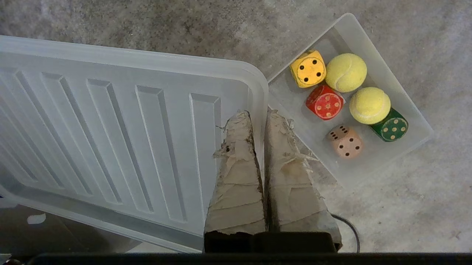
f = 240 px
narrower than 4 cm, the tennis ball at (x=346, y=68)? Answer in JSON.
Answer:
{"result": false}
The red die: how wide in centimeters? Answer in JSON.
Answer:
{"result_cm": 5.7}
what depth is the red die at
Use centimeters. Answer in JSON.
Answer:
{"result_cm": 39.7}
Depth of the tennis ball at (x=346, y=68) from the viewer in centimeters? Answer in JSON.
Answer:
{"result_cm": 36.9}
